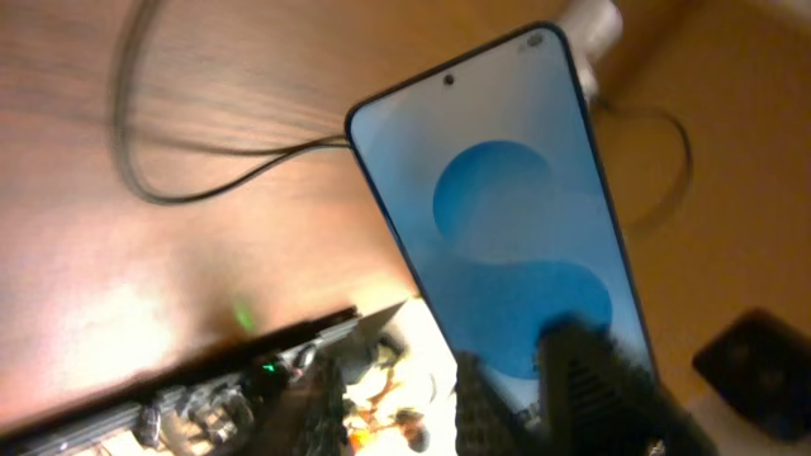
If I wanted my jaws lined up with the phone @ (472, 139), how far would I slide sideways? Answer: 2.2 cm right.
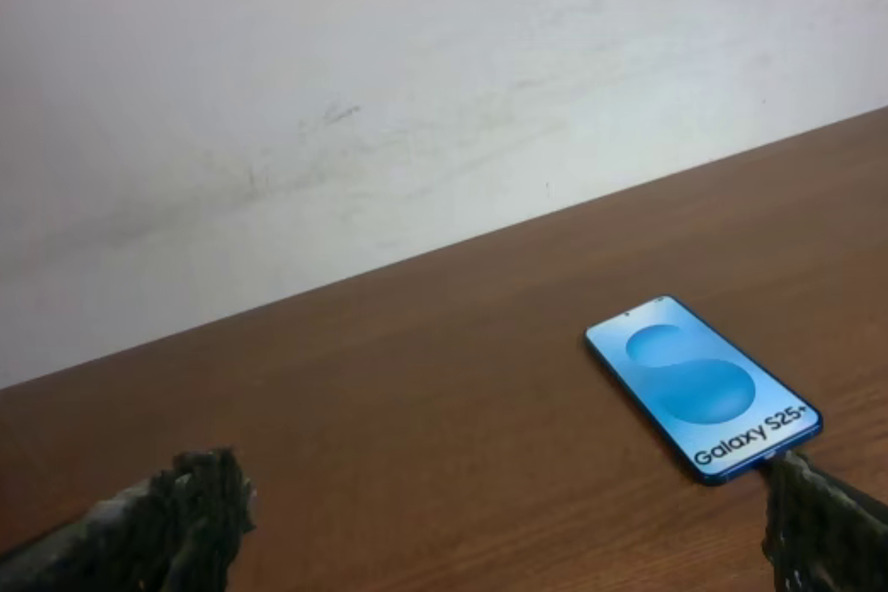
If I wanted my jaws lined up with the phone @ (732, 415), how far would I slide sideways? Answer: 12.1 cm right.
